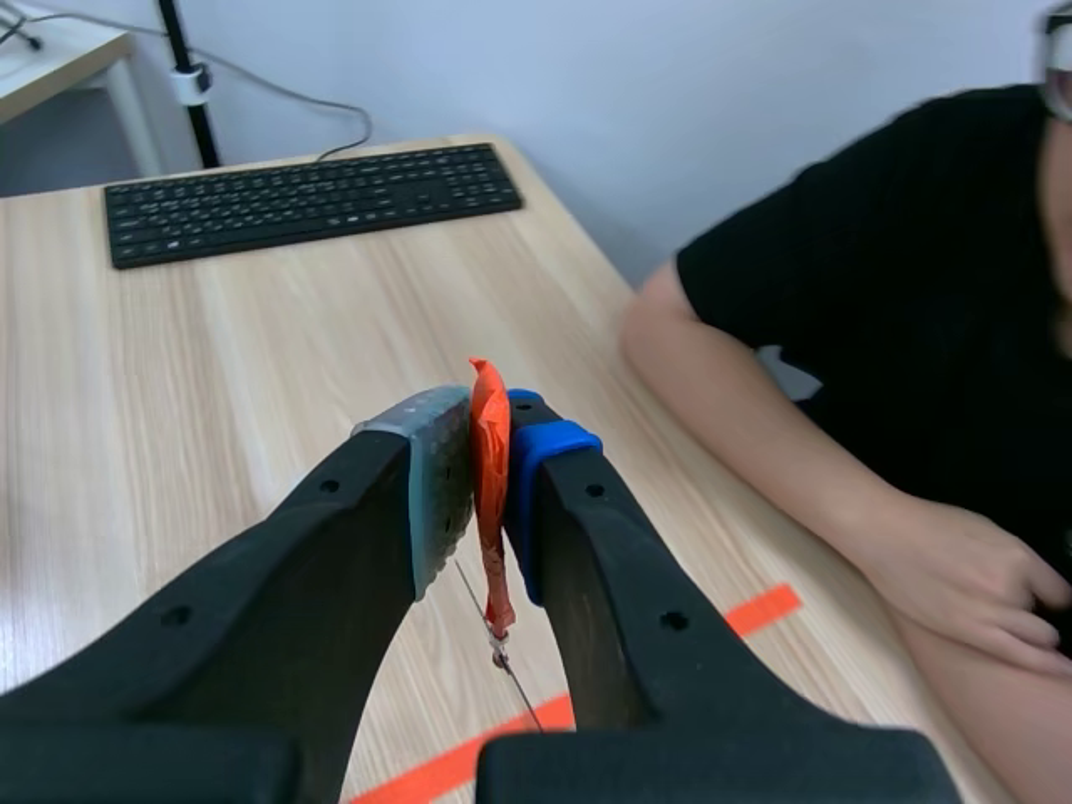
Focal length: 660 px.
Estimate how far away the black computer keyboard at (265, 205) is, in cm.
68.0
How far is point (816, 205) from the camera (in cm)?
47.0
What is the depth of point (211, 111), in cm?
92.9
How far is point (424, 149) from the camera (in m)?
0.77
